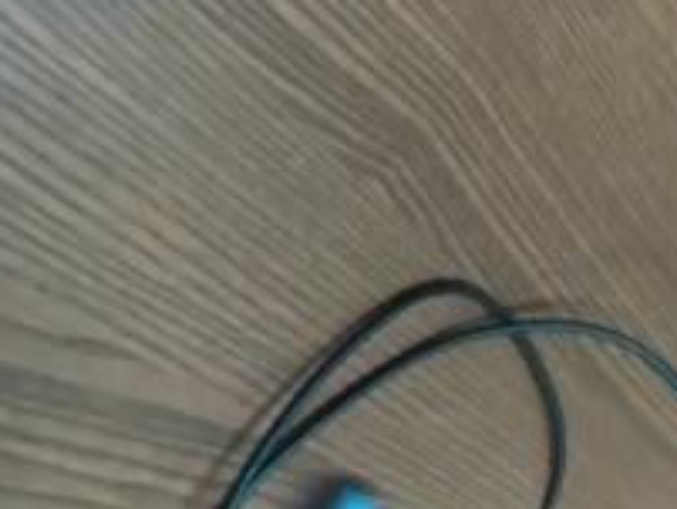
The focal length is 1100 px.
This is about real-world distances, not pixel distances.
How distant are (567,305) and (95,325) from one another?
0.201 metres

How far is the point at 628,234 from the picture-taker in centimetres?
42.8

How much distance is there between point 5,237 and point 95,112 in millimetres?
37

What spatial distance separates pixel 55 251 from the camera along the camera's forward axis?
0.276 m

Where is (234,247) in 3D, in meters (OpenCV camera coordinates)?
(-0.029, -0.002, 0.311)

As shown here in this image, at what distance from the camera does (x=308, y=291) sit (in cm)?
33.6

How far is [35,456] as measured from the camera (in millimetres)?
297

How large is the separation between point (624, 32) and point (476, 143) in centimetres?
7.0

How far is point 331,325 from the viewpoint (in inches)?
13.67

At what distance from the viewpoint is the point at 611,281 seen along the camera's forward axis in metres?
0.433

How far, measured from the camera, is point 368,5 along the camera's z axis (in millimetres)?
306

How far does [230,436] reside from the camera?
34.0 centimetres

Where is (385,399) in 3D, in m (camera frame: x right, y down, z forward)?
(0.016, 0.050, 0.377)

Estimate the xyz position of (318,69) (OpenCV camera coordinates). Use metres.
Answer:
(-0.005, -0.050, 0.304)

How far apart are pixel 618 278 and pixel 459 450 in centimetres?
9.4

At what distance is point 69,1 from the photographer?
25.3 cm

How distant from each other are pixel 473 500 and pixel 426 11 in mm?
208
